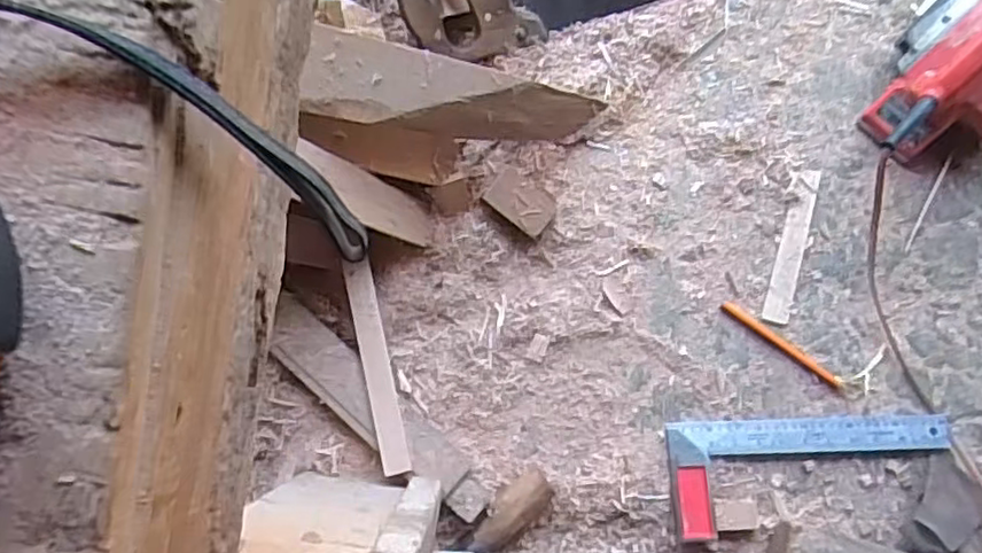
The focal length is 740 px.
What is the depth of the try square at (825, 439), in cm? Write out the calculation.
Opposite edges: (667, 457), (951, 446)
Actual span across the line of sight: about 30.7 cm
Span in pixels = sqrt((951 - 667)^2 + (457 - 446)^2) = 284 px
Distance = focal length * actual span / span in pixels = 740 * 30.7 / 284 = 80.0 cm
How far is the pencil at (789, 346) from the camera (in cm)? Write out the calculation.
Opposite edges: (723, 303), (844, 387)
Actual span across the line of sight: about 16.7 cm
Span in pixels = sqrt((844 - 723)^2 + (387 - 303)^2) = 147 px
Distance = focal length * actual span / span in pixels = 740 * 16.7 / 147 = 84.1 cm
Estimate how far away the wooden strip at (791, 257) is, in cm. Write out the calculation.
Opposite edges: (808, 170), (774, 323)
Actual span across the line of sight: about 18.0 cm
Span in pixels = sqrt((808 - 774)^2 + (323 - 170)^2) = 157 px
Distance = focal length * actual span / span in pixels = 740 * 18.0 / 157 = 84.8 cm
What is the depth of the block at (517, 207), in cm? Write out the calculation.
Opposite edges: (490, 178), (550, 223)
Actual span across the line of sight: about 8.4 cm
Span in pixels = sqrt((550 - 490)^2 + (223 - 178)^2) = 75 px
Distance = focal length * actual span / span in pixels = 740 * 8.4 / 75 = 82.9 cm
